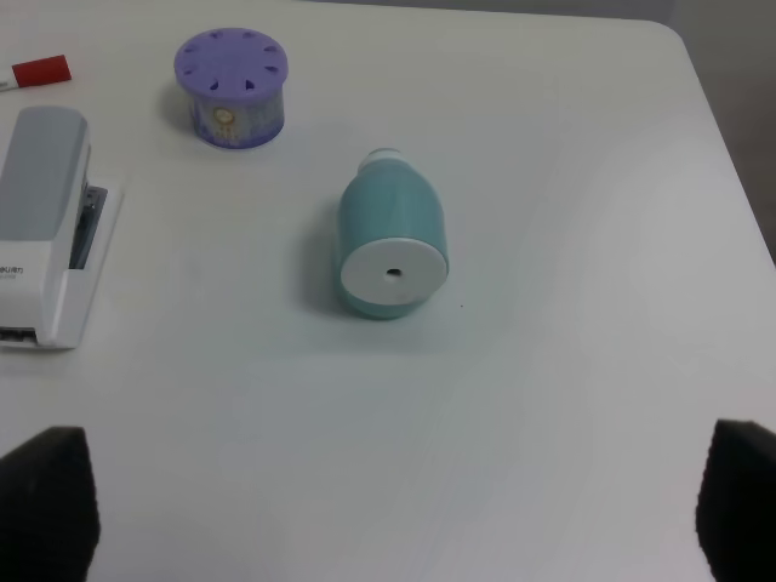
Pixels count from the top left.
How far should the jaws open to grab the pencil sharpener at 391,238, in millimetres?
59 millimetres
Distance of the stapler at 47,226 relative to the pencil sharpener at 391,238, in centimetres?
18.2 centimetres
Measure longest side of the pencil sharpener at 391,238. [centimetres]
10.2 centimetres
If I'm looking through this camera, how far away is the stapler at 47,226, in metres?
0.390 metres
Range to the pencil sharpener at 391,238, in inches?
14.6 inches
